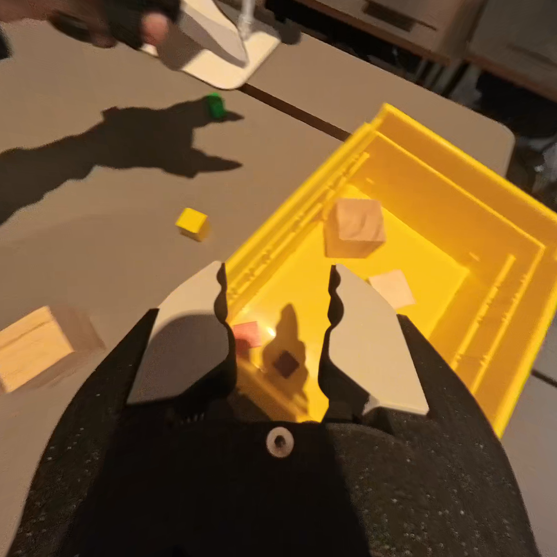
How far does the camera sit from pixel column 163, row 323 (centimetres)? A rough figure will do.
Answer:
8
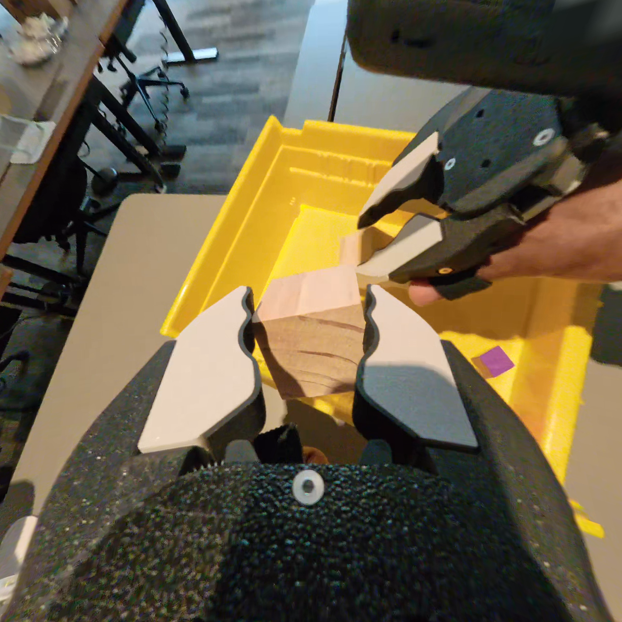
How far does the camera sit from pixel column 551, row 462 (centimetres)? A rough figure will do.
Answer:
17
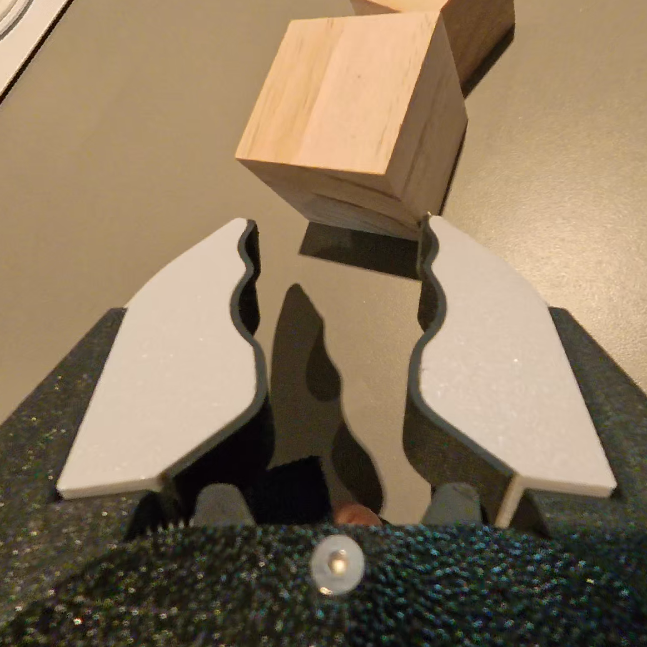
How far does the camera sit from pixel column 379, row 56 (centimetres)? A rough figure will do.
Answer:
11
